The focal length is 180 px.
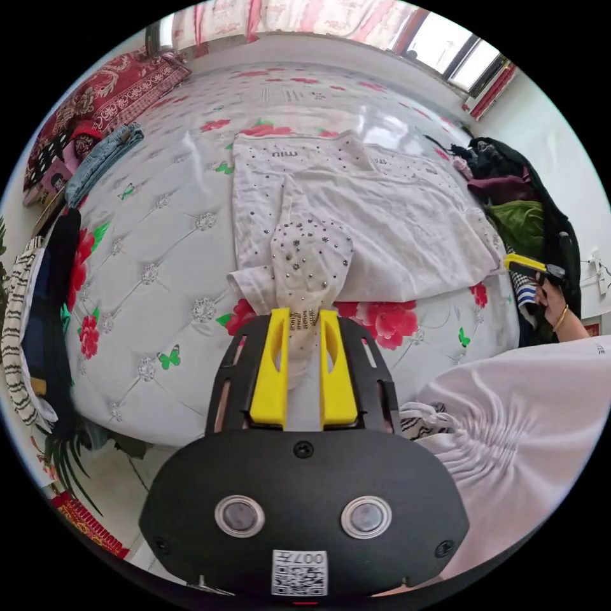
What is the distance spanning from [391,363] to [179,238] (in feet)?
1.22

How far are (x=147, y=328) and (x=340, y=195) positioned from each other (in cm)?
37.0

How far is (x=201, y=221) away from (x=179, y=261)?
0.246 feet

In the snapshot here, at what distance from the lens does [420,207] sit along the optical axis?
11.67 inches

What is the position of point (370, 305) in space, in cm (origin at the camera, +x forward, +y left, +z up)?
(24.7, -9.1, 0.7)

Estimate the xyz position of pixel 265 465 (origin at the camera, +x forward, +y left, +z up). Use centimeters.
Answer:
(4.1, 1.2, -4.7)

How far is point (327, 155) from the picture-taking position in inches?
11.79

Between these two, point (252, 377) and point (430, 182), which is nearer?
point (252, 377)

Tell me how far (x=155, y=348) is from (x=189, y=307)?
0.08 meters

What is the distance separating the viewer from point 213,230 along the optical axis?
23.7 centimetres

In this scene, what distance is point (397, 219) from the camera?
276 millimetres

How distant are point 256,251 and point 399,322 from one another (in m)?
0.23

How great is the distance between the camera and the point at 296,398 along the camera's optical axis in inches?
8.17

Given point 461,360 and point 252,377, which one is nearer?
point 252,377

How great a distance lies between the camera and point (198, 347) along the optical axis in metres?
0.21

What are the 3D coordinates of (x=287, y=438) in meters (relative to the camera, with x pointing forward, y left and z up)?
(0.049, 0.006, -0.041)

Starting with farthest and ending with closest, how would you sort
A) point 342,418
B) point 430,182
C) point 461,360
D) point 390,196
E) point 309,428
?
point 430,182 > point 390,196 > point 461,360 > point 309,428 > point 342,418

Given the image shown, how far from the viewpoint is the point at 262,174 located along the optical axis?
0.27 metres

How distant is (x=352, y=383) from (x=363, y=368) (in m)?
0.01

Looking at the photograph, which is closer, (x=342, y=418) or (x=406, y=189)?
(x=342, y=418)

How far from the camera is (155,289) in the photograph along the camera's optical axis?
0.690ft

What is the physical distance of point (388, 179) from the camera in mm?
305

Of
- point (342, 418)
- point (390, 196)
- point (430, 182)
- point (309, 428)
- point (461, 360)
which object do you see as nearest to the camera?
point (342, 418)
